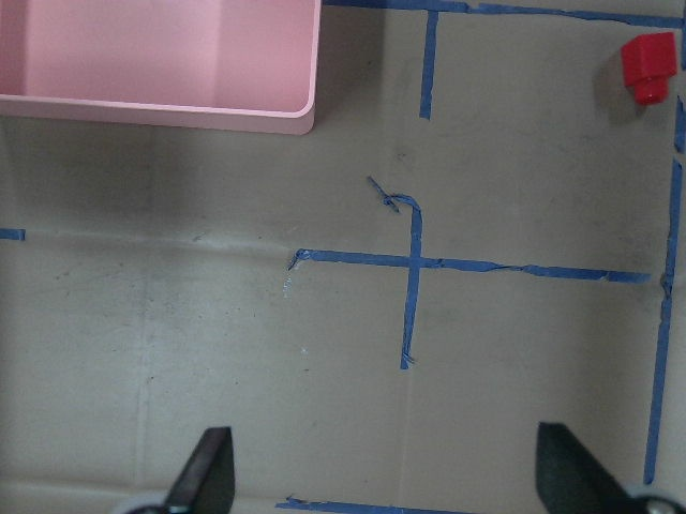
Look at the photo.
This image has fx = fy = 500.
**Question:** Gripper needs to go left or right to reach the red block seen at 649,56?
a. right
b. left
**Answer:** a

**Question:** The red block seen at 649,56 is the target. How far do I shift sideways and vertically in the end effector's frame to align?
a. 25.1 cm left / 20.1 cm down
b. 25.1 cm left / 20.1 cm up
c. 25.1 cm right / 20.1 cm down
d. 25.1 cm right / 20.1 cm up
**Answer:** d

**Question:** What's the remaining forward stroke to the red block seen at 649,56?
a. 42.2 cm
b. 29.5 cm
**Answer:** b

